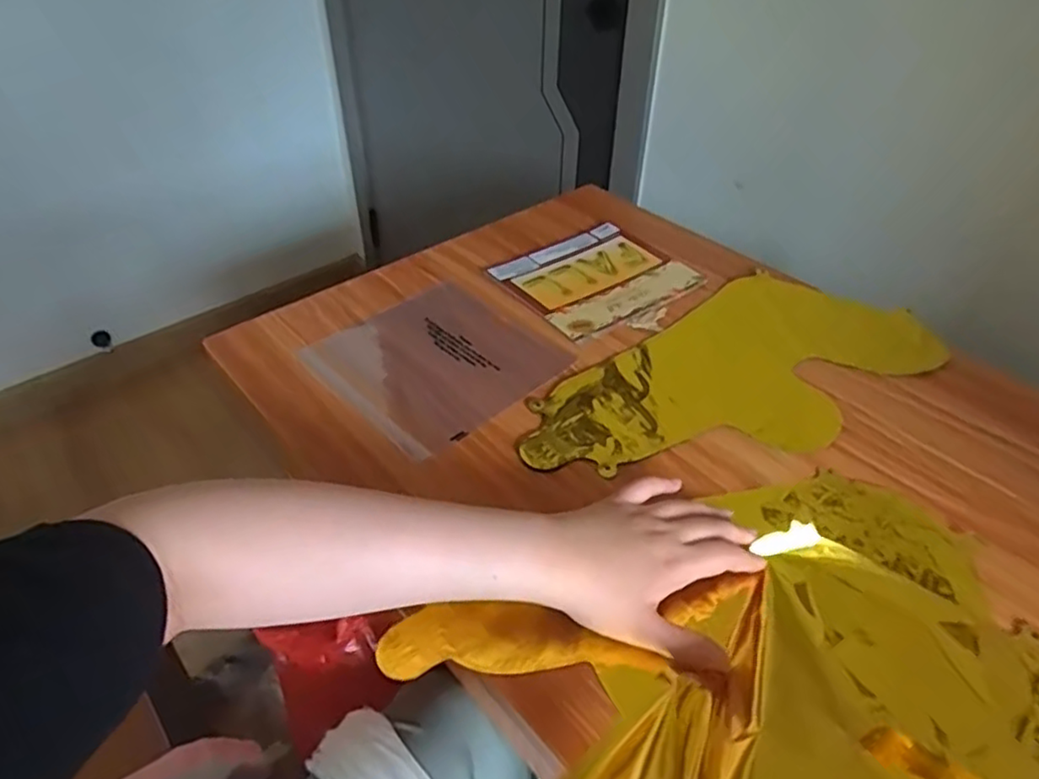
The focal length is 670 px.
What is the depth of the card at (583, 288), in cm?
74.8
